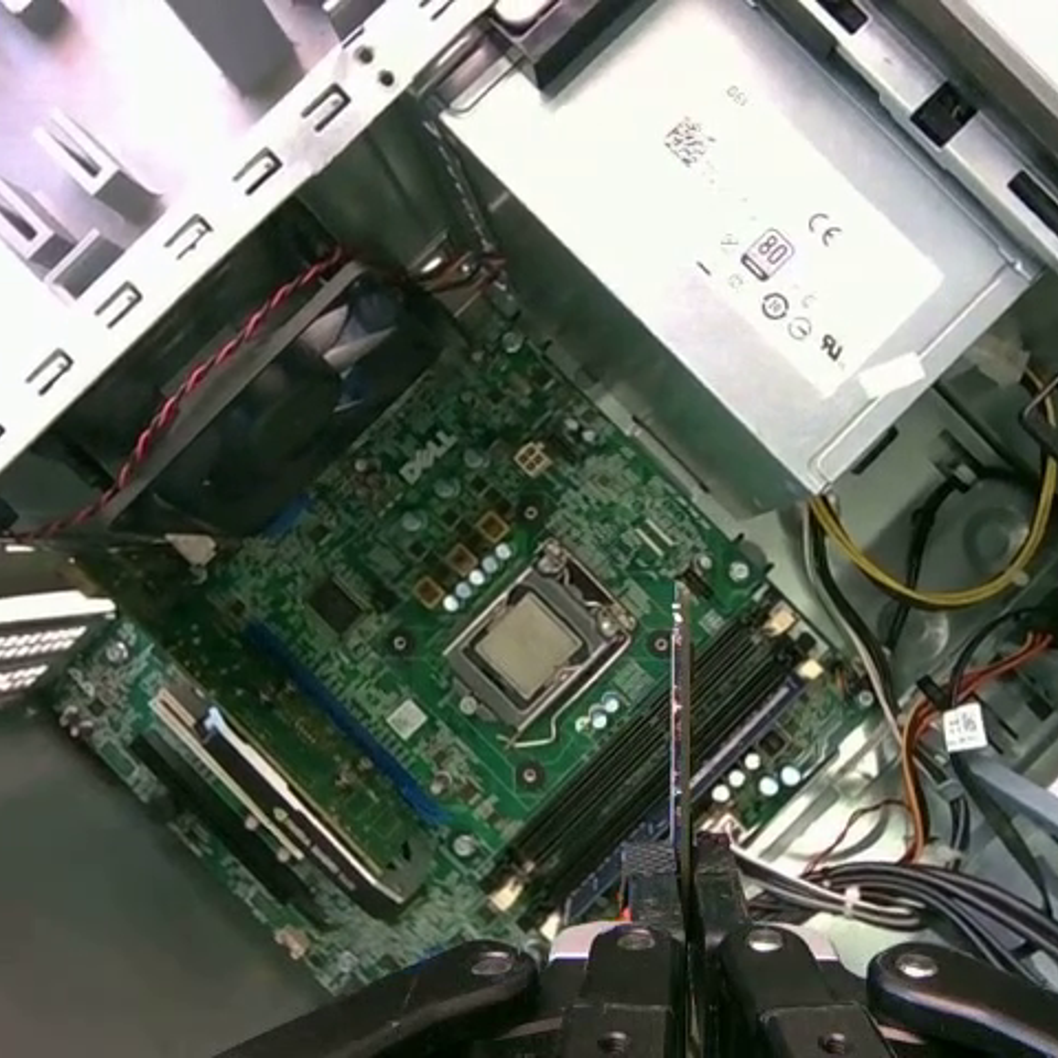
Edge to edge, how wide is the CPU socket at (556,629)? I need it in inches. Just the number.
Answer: 2.6
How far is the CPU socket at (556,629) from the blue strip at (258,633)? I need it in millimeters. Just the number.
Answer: 119
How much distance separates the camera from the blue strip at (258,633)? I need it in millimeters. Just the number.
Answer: 348
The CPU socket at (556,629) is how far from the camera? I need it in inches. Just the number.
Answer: 13.8
